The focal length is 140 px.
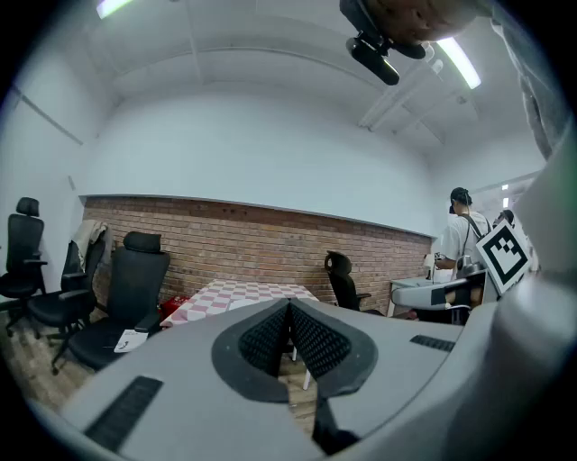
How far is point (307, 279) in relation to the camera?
1.258 metres

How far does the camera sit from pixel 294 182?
3.893 feet

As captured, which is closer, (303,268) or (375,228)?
(303,268)

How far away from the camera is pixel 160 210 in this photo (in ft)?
3.390

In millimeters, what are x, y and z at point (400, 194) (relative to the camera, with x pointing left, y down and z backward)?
(-1535, -508, -1506)

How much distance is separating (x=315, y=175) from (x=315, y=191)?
171 mm

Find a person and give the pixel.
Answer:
(462, 237)

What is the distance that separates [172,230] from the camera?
3.436 ft

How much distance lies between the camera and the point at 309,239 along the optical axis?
51.29 inches

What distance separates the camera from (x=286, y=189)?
1.164 metres

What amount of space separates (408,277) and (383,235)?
2.870 feet

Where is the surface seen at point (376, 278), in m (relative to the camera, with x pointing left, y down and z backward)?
(-1.079, 0.577, -1.439)

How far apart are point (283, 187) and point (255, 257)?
2.171 ft

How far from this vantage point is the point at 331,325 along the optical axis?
6.6 cm

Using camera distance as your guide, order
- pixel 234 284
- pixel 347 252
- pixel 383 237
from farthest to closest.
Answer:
pixel 383 237, pixel 347 252, pixel 234 284

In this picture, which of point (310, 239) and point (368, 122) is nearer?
point (310, 239)

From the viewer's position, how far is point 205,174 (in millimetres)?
1024

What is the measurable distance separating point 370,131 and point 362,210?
50.52 inches
